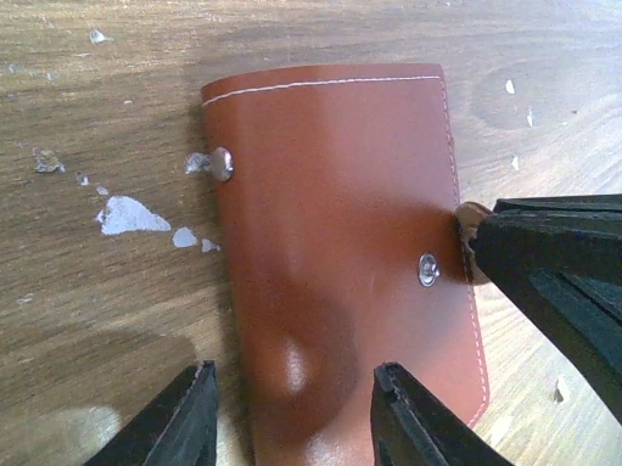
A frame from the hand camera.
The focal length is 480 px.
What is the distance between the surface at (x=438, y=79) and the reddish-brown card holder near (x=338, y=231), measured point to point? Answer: 58mm
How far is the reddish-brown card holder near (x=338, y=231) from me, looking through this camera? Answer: 99mm
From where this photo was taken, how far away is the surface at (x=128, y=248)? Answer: 87mm
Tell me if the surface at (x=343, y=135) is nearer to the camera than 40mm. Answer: No
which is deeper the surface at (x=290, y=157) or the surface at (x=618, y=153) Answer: The surface at (x=618, y=153)
